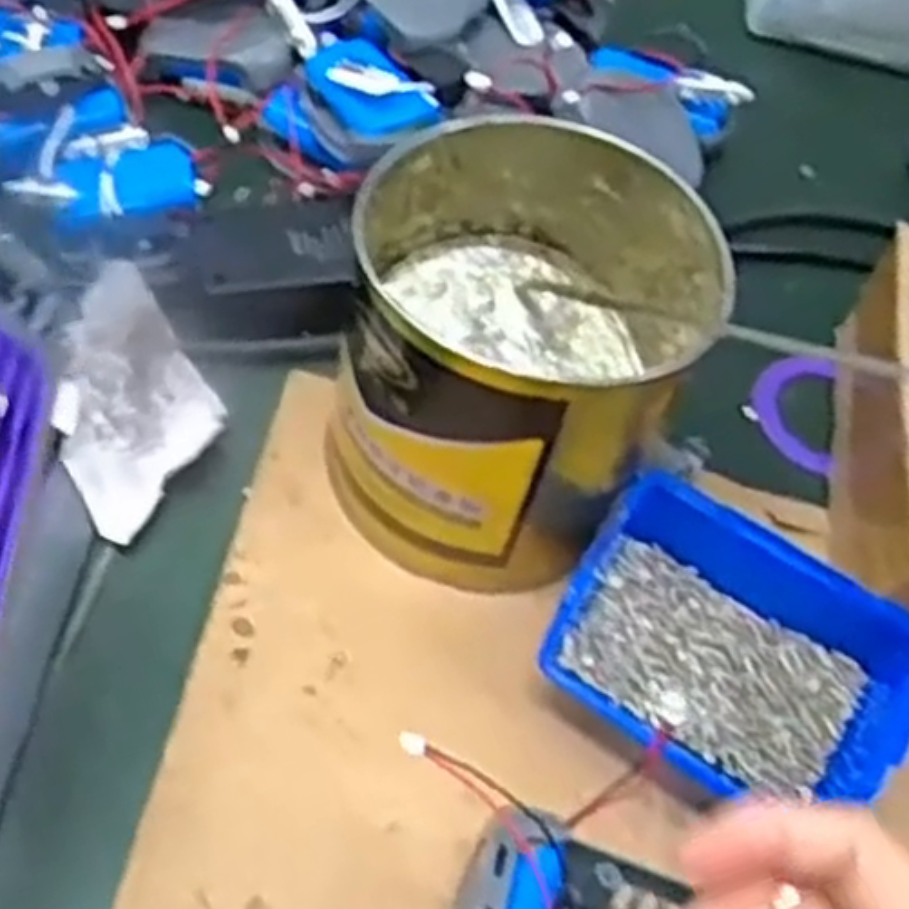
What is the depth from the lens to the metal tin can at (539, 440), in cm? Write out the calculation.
Edges: (515, 113), (515, 591)
True span parallel to the image plane ≈ 17.3 cm
Apparent span = 591 - 113 = 478 px
Focal length ≈ 1260 px
Depth = focal length * true span / apparent span = 1260 * 17.3 / 478 = 45.6 cm
